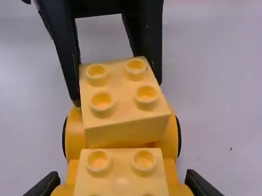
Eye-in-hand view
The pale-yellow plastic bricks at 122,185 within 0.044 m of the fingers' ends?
yep

